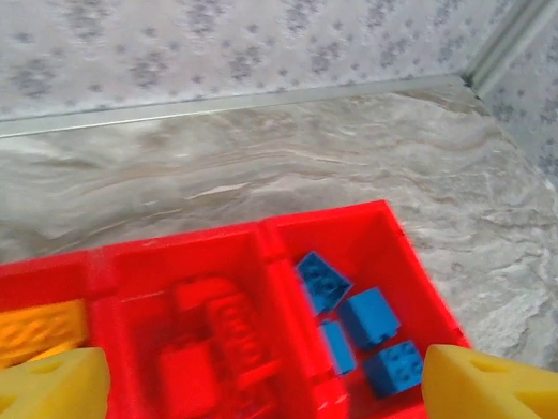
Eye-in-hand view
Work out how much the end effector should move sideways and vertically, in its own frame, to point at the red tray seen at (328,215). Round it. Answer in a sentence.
It's 5 centimeters to the right and 8 centimeters down in the gripper's frame.
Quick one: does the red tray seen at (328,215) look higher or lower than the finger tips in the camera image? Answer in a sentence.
The red tray seen at (328,215) is higher in the camera image.
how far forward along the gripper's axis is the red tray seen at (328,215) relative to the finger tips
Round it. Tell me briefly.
Looks like 24 centimeters.
